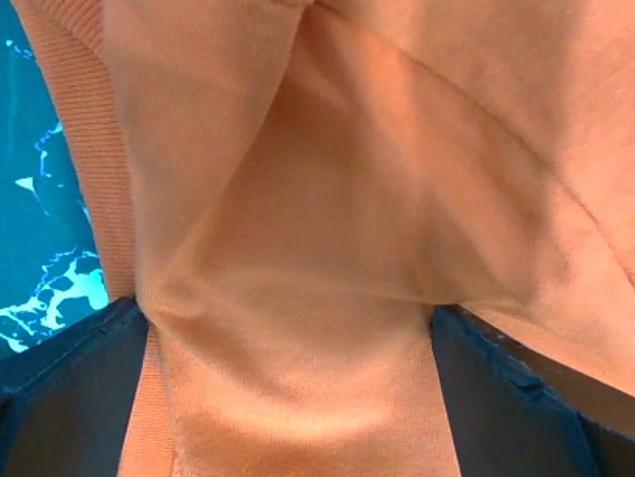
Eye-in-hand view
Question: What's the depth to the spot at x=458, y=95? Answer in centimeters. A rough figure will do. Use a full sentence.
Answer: Along the camera's viewing axis, the spot at x=458, y=95 is 12 cm out.

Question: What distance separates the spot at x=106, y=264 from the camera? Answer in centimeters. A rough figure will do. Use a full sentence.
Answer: Measured from the camera, the spot at x=106, y=264 is 14 cm away.

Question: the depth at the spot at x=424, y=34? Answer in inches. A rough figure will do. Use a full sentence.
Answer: Seen from the camera, the spot at x=424, y=34 lies at a depth of 4 in.

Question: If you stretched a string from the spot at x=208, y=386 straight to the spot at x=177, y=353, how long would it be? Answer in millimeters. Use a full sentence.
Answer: From the spot at x=208, y=386 to the spot at x=177, y=353 it is 11 mm.

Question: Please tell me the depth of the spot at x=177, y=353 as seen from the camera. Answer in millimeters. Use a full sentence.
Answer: From the viewpoint of this photo, the spot at x=177, y=353 is 139 mm away.

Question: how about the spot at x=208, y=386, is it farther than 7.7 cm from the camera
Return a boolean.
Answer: True

